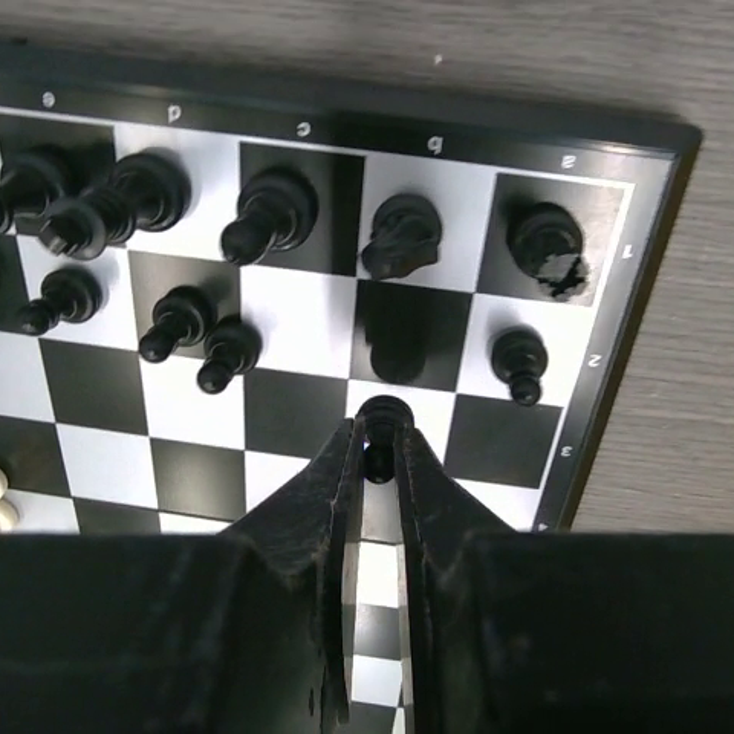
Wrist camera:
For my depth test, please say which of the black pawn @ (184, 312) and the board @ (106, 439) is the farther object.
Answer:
That's the board.
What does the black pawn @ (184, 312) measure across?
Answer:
Best guess: 1.4 cm.
